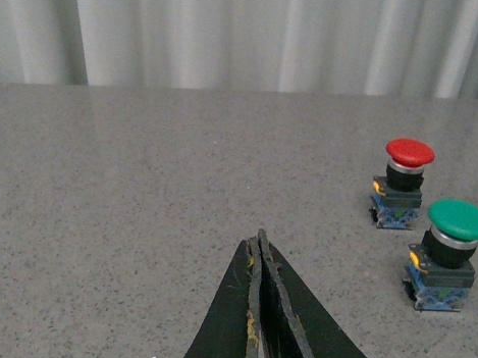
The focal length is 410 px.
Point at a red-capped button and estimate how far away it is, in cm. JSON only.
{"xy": [410, 153], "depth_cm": 33.2}
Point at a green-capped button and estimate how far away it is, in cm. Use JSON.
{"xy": [460, 219], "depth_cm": 25.7}
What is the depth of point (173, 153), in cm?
48.6
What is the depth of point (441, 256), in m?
0.265
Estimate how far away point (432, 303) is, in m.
0.284
